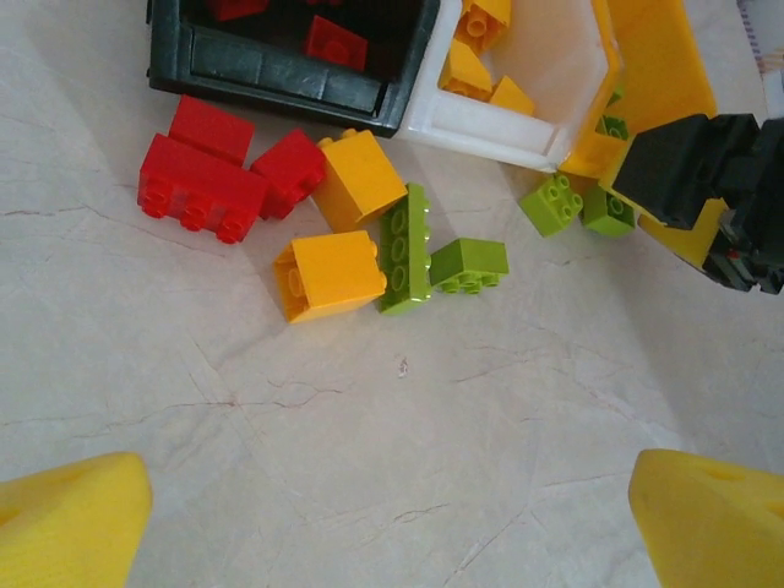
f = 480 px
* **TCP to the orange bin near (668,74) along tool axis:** 329 millimeters
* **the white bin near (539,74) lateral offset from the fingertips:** 102 millimeters right
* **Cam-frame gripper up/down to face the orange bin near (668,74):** up
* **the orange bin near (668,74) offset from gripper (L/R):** 215 millimeters right
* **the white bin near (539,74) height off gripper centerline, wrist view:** 65 millimeters up
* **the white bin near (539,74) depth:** 316 millimeters
